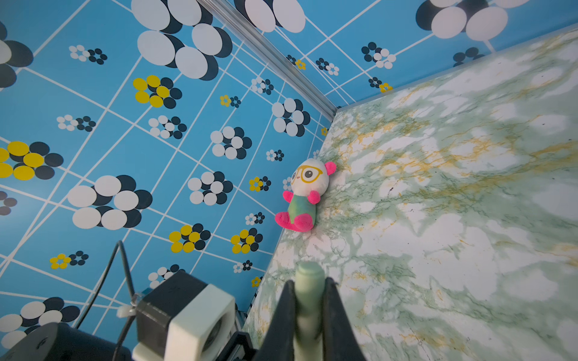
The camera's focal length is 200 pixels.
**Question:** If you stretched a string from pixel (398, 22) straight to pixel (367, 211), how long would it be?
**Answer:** About 36.8 centimetres.

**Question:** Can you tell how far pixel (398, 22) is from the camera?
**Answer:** About 41.3 centimetres.

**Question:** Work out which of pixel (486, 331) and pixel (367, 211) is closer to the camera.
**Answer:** Pixel (486, 331).

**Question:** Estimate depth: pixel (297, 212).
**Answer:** About 50.7 centimetres.

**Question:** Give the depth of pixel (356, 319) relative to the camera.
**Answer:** About 33.1 centimetres.

